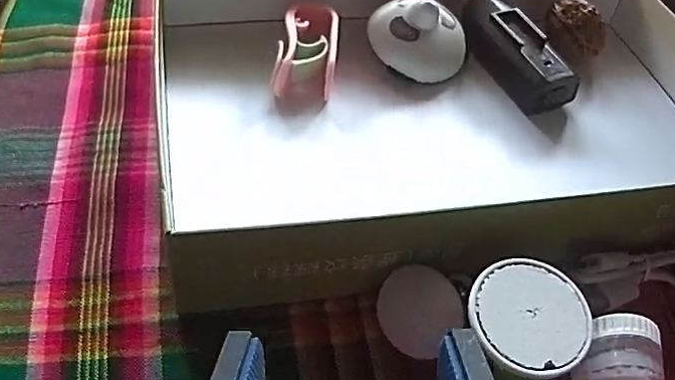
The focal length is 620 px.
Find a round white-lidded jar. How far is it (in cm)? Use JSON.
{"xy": [531, 316], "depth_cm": 14.7}
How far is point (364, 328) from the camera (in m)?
0.173
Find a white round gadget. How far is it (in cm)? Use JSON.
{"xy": [417, 37], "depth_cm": 24.3}
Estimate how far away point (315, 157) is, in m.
0.214
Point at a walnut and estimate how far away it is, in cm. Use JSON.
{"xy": [578, 25], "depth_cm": 26.5}
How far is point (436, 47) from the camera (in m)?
0.246
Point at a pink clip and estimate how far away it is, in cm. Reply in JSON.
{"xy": [307, 48], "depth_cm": 23.5}
